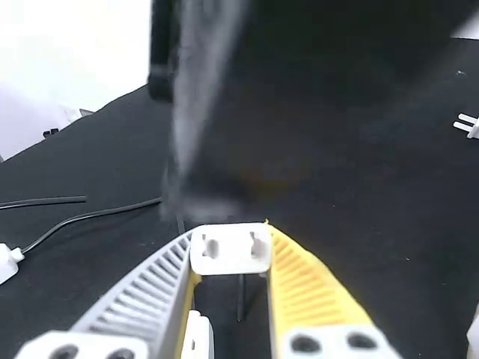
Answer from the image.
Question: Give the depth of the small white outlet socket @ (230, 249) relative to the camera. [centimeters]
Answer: 10.5 centimeters

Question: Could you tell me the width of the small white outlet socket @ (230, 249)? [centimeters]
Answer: 1.5 centimeters

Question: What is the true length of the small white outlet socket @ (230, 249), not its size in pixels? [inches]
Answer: 1.0 inches

